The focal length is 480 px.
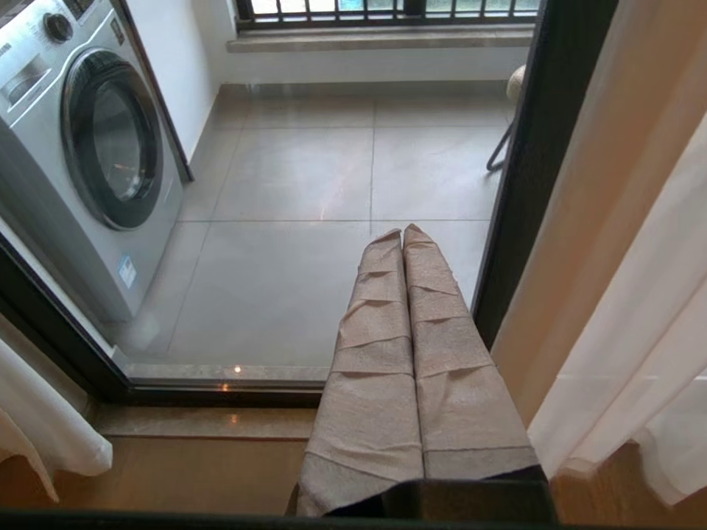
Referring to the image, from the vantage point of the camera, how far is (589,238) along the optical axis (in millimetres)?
474

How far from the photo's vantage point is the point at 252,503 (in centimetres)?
112.5

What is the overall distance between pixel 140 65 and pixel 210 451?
1.112 meters

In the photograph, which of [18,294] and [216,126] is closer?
[18,294]

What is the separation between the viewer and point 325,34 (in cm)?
202.1

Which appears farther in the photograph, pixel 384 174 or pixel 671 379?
pixel 384 174

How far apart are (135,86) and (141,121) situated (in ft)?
0.319

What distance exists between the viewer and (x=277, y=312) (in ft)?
4.853

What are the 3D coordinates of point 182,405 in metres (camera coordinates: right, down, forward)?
(-0.454, 0.378, 1.283)

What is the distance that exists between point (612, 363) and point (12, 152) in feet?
3.865

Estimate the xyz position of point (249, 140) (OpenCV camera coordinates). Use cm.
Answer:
(-43.0, -52.0, 202.0)

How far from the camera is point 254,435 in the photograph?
1226mm

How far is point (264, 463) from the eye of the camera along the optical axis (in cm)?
118.4

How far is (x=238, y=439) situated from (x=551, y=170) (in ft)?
3.254

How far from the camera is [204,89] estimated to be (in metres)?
1.983

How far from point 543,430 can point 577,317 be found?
1.254 ft

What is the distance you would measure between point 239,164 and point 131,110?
572mm

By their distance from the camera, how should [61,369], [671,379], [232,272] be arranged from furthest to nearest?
[232,272] > [61,369] > [671,379]

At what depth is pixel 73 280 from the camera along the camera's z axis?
1182 mm

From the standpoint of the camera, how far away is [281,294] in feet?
4.982

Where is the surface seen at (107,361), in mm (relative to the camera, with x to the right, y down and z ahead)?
(-595, 234, 1171)

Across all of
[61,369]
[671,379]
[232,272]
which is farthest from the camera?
[232,272]
